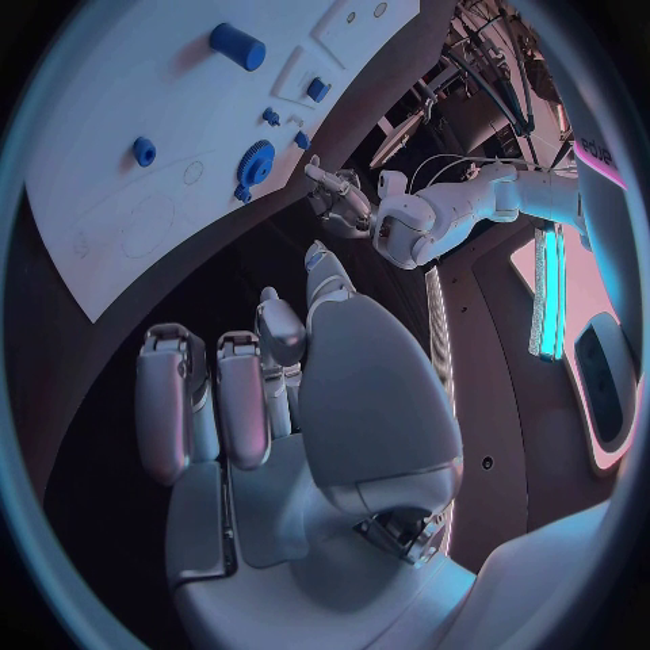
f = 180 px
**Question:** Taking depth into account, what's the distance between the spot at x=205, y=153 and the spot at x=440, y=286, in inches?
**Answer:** 112.1 in

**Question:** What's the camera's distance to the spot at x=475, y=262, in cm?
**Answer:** 193.1 cm

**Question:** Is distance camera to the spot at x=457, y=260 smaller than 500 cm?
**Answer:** yes

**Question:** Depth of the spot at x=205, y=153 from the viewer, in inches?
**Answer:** 5.1 in

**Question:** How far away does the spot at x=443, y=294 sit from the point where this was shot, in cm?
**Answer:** 212.9 cm

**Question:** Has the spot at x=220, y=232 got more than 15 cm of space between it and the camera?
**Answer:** yes

